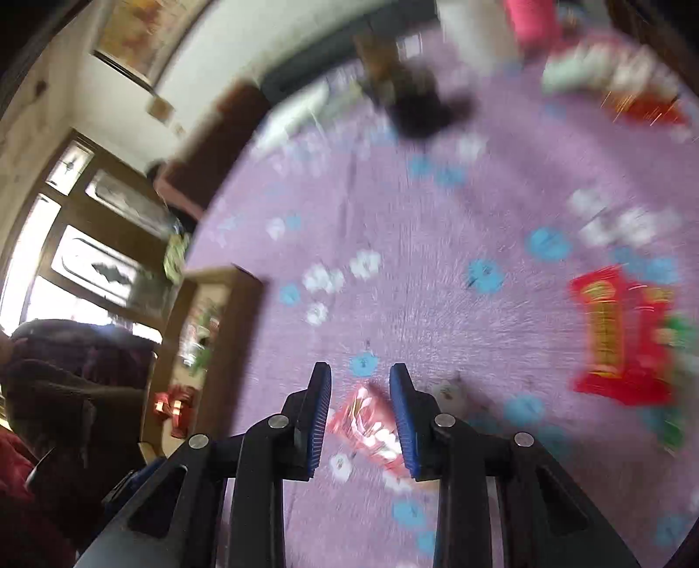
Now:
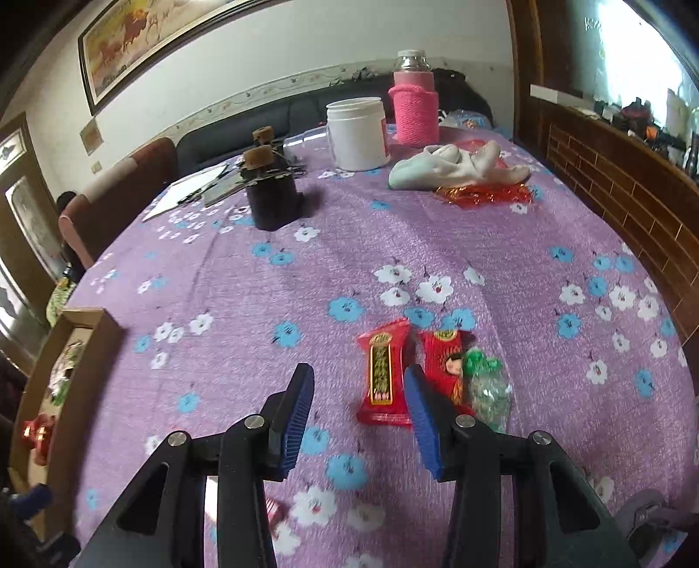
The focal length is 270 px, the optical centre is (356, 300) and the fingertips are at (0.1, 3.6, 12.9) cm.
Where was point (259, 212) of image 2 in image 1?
[401, 123]
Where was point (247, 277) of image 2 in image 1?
[413, 202]
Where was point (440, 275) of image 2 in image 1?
[644, 209]
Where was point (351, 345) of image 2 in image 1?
[565, 292]
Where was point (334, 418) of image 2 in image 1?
[551, 385]
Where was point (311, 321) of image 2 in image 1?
[512, 257]
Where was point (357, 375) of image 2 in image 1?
[574, 330]
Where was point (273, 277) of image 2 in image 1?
[447, 201]
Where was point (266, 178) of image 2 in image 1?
[401, 81]
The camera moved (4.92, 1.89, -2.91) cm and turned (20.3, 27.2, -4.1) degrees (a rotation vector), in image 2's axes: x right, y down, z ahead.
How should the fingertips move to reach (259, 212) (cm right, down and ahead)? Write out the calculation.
Same point in image 1: (401, 123)
Lens distortion: too large to triangulate
Depth by eye ≈ 26.6 cm
Right of the camera ≈ -10.4 cm
Down from the camera ≈ -9.5 cm
Offset = (right, down, depth) - fingertips = (-10.4, -9.5, 26.6) - (0.1, 3.6, 12.9) = (-10.5, -13.1, 13.7) cm
Between the fingers? no
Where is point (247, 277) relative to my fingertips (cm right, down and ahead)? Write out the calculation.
Same point in image 1: (413, 202)
Lens distortion: too large to triangulate
Depth by eye ≈ 23.4 cm
Right of the camera ≈ -10.1 cm
Down from the camera ≈ -2.2 cm
Offset = (right, down, depth) - fingertips = (-10.1, -2.2, 23.4) - (0.1, 3.6, 12.9) = (-10.2, -5.8, 10.5) cm
Between the fingers? no
